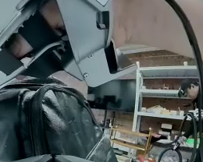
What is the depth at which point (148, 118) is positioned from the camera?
2.73 m

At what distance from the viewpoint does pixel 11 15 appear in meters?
1.98

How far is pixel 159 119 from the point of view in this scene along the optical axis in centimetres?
266.0

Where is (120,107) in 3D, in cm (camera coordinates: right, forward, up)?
(43.7, 272.9, -56.7)

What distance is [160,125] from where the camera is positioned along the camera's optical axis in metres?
2.64

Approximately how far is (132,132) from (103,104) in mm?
989

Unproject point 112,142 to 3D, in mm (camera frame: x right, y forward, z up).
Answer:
(265, 2092, -1097)

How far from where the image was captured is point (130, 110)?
264.9 cm

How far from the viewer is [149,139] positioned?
1.82m

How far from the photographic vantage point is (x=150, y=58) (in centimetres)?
312.9

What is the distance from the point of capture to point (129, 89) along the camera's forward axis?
2752 mm

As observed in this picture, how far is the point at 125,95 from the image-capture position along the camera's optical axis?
2.75 m

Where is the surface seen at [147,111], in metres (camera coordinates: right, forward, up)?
(0.885, 2.323, -0.553)
